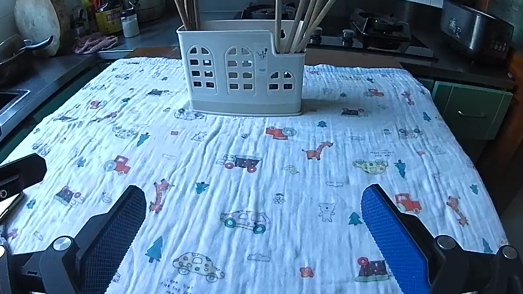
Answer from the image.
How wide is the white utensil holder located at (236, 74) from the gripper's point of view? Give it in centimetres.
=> 18.4 centimetres
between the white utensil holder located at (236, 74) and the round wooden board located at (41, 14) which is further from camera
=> The round wooden board
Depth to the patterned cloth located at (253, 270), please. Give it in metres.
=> 0.218 metres
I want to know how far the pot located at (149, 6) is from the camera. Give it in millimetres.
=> 1044 millimetres
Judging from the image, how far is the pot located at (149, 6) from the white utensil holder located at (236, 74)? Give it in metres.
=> 0.869 metres
